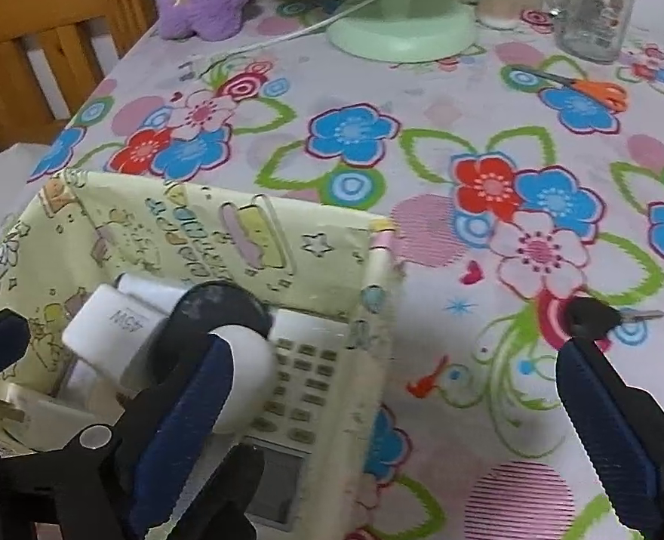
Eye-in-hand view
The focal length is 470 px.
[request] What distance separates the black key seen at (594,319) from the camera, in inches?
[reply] That's 9.9 in.
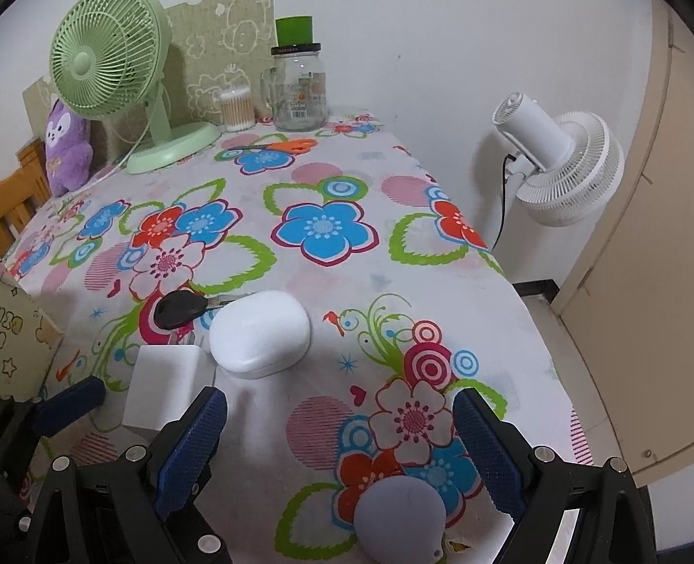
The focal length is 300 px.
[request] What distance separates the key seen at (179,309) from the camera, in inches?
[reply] That's 6.8 in.
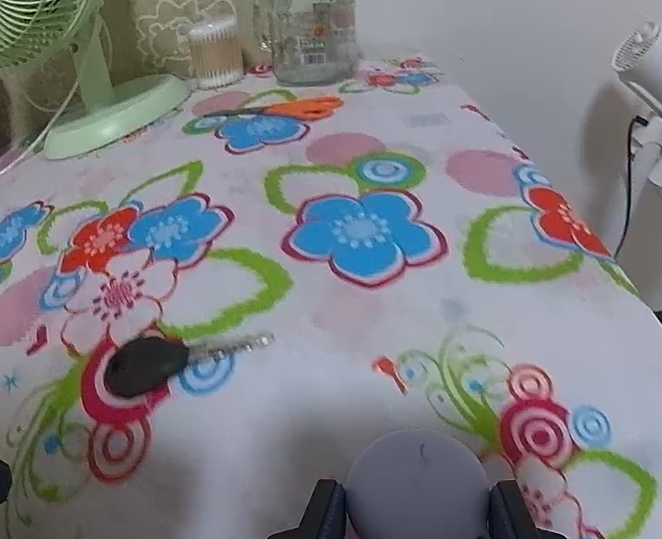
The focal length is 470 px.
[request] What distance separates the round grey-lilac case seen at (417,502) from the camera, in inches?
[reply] That's 4.1 in.
